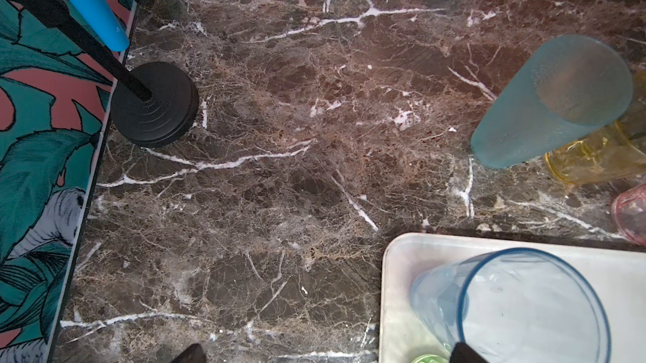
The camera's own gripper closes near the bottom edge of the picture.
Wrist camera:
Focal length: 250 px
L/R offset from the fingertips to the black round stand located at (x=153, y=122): 22.1 cm left.
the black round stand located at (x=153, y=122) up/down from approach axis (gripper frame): 4.3 cm up.
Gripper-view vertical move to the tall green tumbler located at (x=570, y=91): Up.
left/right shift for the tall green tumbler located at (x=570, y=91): 19.5 cm right.
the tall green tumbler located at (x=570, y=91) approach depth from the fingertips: 15.6 cm.
